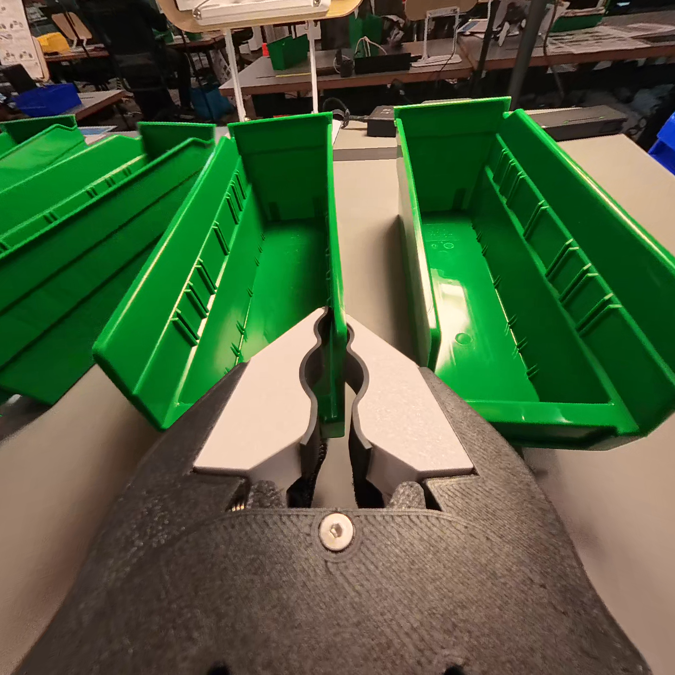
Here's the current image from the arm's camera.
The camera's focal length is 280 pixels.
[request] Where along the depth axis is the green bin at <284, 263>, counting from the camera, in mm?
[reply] The green bin at <284, 263> sits about 298 millimeters away.
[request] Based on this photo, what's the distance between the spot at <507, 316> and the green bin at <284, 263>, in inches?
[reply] Best guess: 8.4 inches.
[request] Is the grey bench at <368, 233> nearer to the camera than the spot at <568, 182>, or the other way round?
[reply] I'd say the spot at <568, 182>.
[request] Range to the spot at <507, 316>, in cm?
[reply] Its depth is about 22.6 centimeters.
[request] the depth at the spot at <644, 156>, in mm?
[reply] Roughly 376 millimeters from the viewpoint.
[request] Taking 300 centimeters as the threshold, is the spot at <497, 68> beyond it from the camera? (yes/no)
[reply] No
